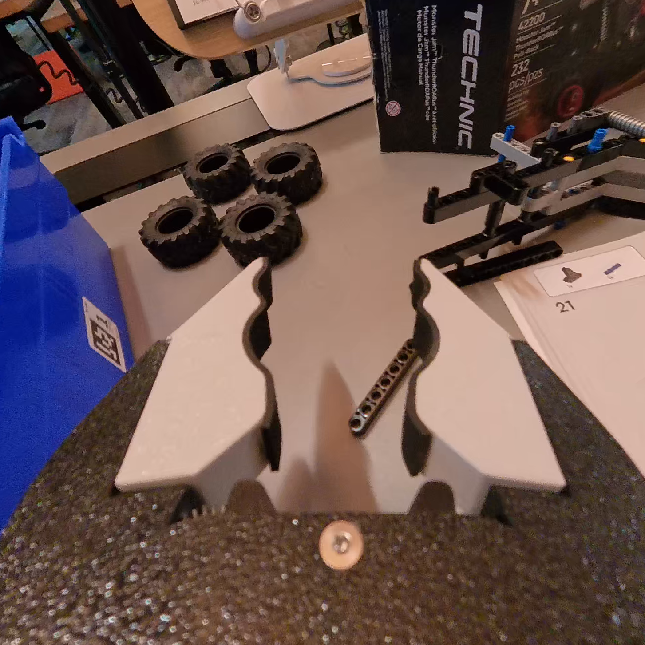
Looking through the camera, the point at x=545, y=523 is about 56 millimetres away.
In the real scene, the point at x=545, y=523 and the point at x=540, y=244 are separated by 182 millimetres, point to point.
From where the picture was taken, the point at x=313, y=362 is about 199 millimetres away.
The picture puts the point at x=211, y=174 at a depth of 288 millimetres.
